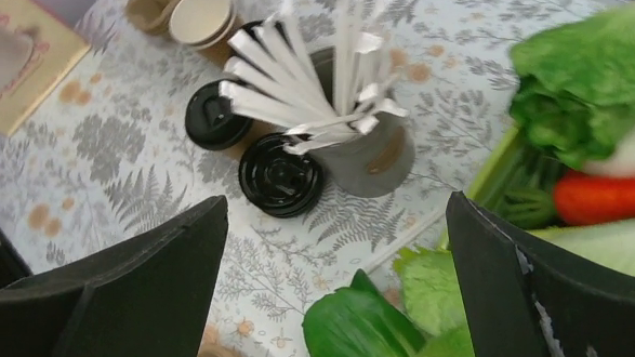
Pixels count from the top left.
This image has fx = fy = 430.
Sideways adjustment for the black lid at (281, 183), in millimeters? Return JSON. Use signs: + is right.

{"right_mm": -67}

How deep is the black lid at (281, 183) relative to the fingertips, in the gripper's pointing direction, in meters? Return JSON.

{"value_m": 0.202}

